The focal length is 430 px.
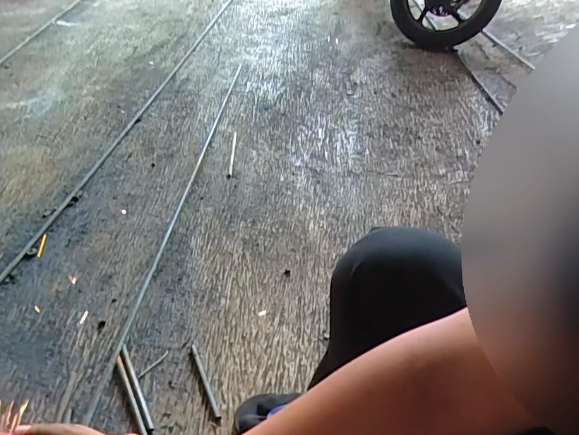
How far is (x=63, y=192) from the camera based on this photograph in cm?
116.2

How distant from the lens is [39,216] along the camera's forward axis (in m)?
1.095

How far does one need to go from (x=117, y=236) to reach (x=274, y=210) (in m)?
0.399

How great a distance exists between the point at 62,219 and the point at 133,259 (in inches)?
10.45

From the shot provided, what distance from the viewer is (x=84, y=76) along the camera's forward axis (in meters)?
1.725

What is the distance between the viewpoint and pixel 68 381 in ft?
2.539

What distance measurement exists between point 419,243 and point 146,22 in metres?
2.377

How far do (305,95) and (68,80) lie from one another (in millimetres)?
958

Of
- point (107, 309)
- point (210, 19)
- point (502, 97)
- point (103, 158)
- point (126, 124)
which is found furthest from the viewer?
point (210, 19)

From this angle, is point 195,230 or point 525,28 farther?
point 525,28

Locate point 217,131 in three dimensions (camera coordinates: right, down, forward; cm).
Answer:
(-23.9, -28.5, 141.5)

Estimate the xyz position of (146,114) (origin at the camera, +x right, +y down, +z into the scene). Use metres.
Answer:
(-0.502, -0.359, 1.485)

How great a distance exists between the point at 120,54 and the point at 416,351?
1960mm

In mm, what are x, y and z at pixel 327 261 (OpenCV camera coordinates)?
(91, 104, 1008)

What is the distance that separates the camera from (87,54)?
191.7cm

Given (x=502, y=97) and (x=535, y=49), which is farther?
(x=535, y=49)

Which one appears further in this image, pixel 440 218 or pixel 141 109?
pixel 141 109

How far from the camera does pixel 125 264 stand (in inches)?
38.33

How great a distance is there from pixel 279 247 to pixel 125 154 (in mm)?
621

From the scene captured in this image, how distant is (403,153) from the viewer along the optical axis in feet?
4.427

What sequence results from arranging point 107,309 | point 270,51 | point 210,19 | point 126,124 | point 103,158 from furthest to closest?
point 210,19 → point 270,51 → point 126,124 → point 103,158 → point 107,309

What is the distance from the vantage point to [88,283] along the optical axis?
3.053 ft

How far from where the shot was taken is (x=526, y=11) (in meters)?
2.135
